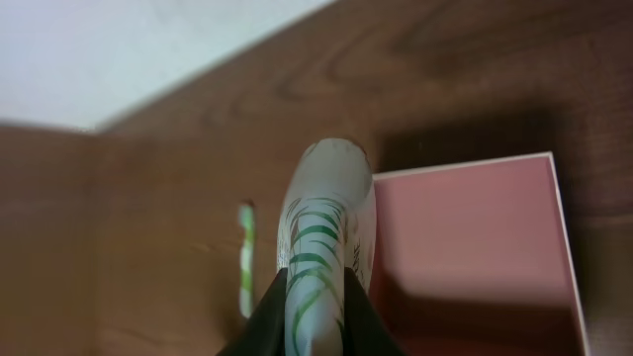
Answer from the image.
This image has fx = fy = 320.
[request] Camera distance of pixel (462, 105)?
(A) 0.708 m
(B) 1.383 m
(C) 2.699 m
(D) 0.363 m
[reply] (D) 0.363 m
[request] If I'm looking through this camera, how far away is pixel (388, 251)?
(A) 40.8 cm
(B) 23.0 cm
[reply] (A) 40.8 cm
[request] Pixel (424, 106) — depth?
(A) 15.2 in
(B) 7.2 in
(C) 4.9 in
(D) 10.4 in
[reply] (A) 15.2 in
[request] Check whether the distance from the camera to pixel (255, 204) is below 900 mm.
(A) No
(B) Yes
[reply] (B) Yes
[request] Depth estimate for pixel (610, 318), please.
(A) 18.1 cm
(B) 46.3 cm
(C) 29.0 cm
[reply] (C) 29.0 cm
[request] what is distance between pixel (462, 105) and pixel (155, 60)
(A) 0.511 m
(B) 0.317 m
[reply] (A) 0.511 m
